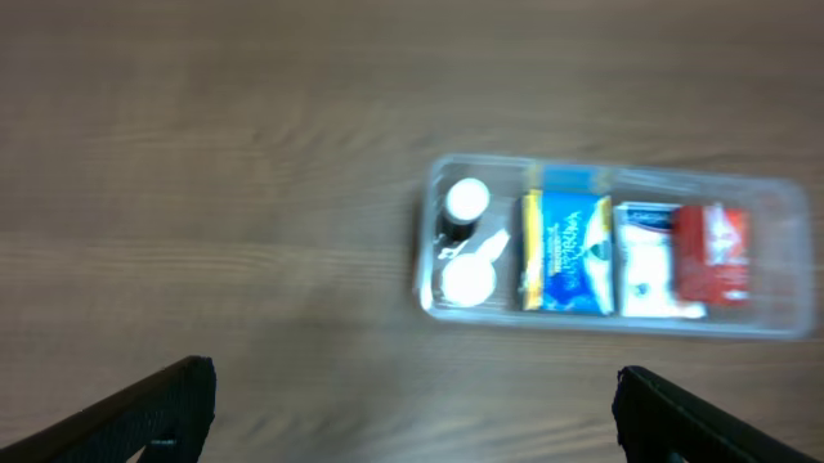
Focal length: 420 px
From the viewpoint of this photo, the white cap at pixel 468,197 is 317 mm away.
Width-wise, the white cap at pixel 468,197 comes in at 32 mm.
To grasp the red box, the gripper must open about 66 mm.
